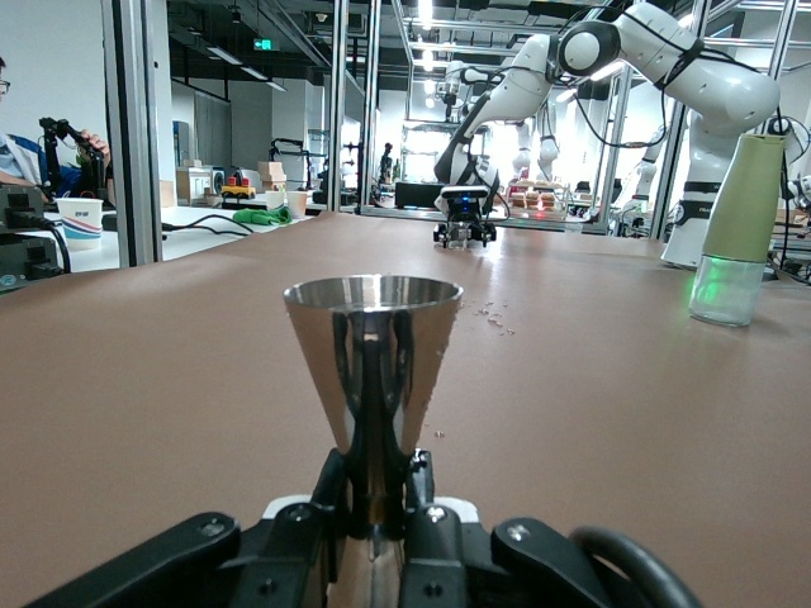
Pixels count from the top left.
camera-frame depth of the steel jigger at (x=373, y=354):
11.1 cm
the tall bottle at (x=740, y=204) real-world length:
23.0 cm
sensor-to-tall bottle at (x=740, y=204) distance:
58.8 cm
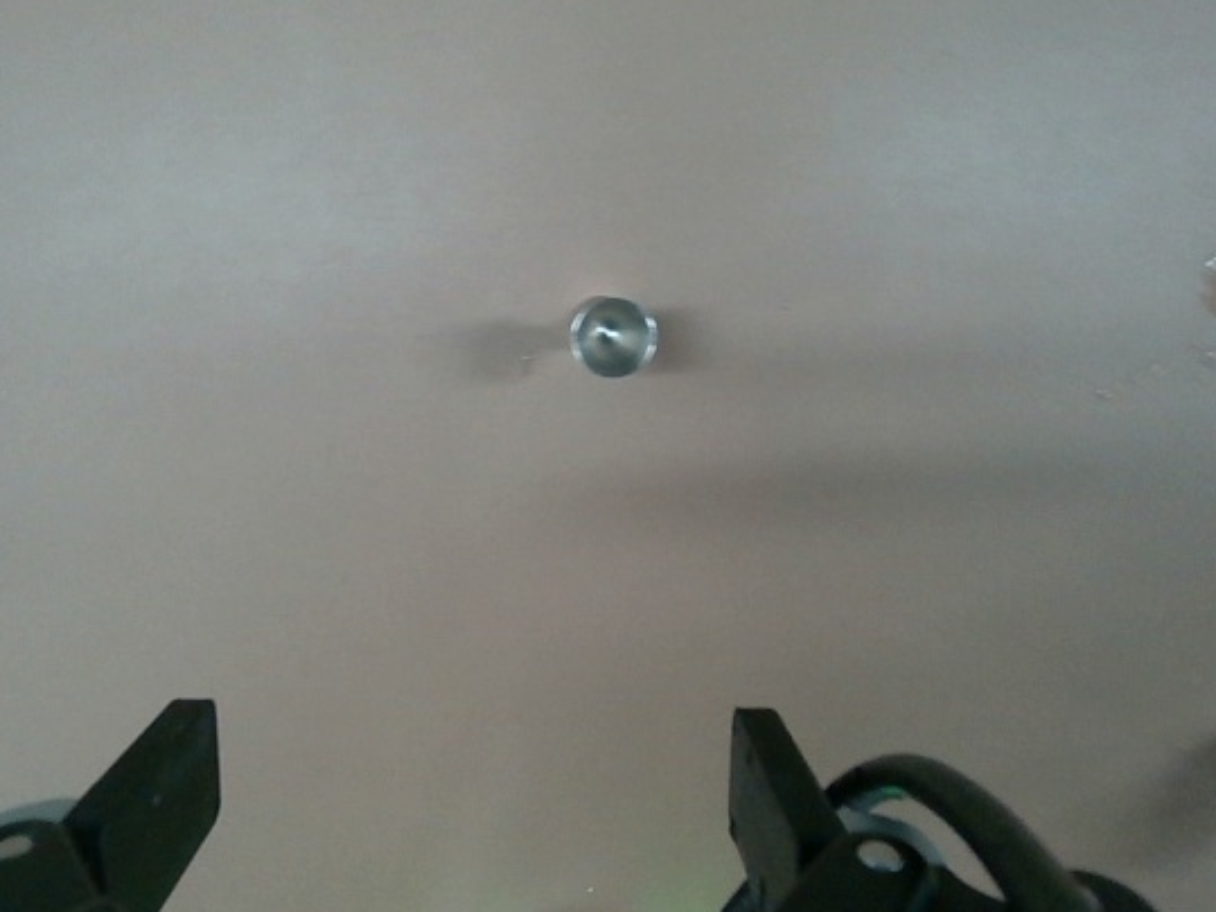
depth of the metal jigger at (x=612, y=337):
62.6 cm
